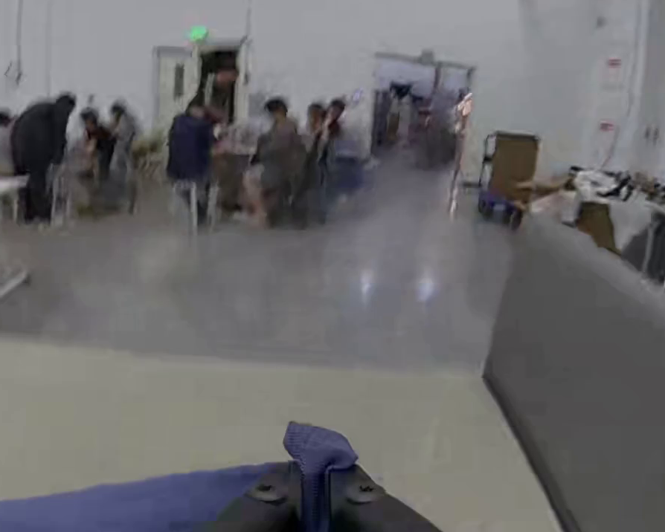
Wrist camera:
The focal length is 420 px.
<question>For this image, determine the depth of the point at (512,282).</question>
<answer>1.10 m</answer>
<question>For this image, determine the depth of the point at (593,29).</question>
<answer>5.95 m</answer>
<question>For this image, determine the depth of the point at (230,24).</question>
<answer>5.76 m</answer>
<question>For this image, determine the depth of the point at (291,340).</question>
<answer>2.32 m</answer>
<question>For this image, determine the depth of the point at (69,221).</question>
<answer>3.99 m</answer>
